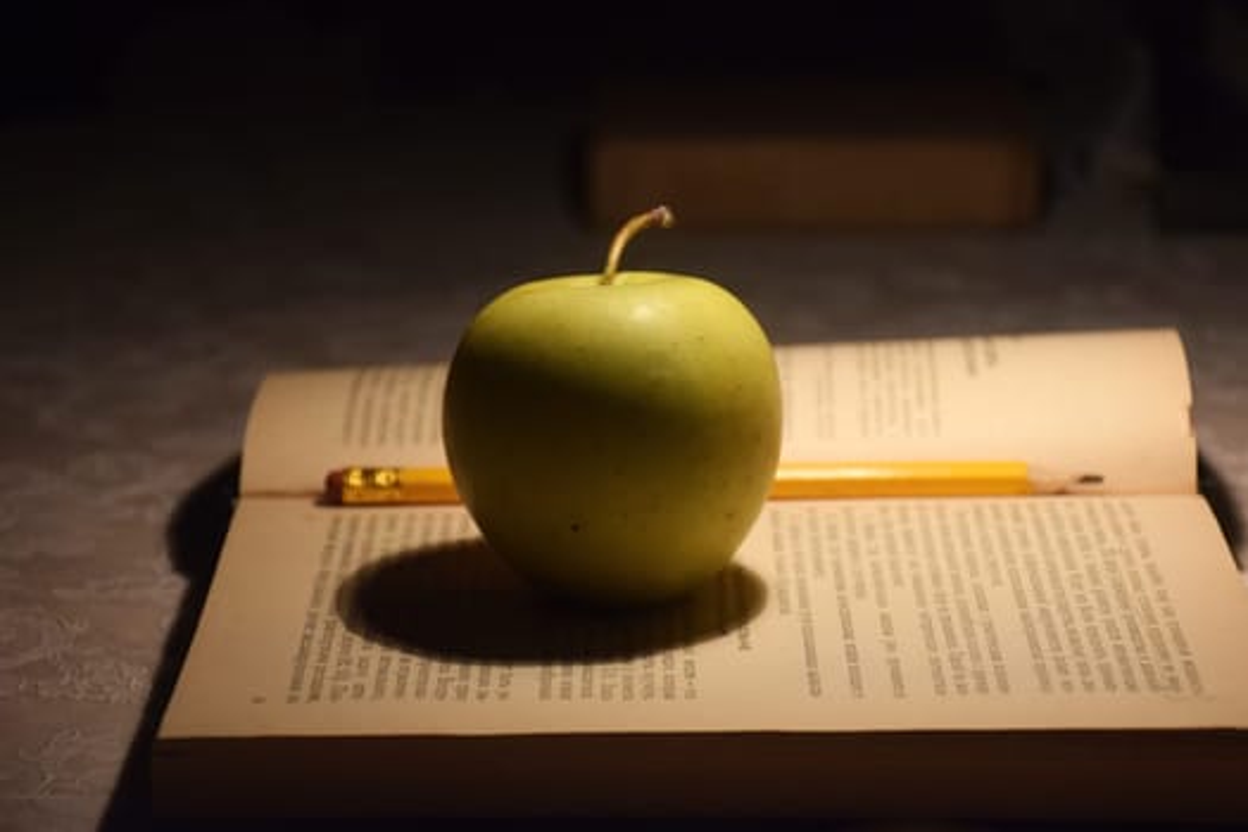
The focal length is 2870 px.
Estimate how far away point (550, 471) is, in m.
0.61
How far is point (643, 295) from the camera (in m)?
0.62
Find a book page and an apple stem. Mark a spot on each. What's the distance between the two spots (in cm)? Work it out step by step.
Book page: at (821, 410), depth ≈ 72.4 cm
Apple stem: at (631, 234), depth ≈ 63.8 cm
Gap across the image ≈ 6.2 cm
Depth gap = 72.4 - 63.8 = 8.6 cm
Distance = √(gap across the image² + depth gap²) = √(6.2² + 8.6²) = 10.6 cm
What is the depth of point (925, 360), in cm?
73.9
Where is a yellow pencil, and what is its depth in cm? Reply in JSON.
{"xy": [783, 483], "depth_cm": 68.9}
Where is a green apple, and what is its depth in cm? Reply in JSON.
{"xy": [614, 431], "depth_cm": 60.8}
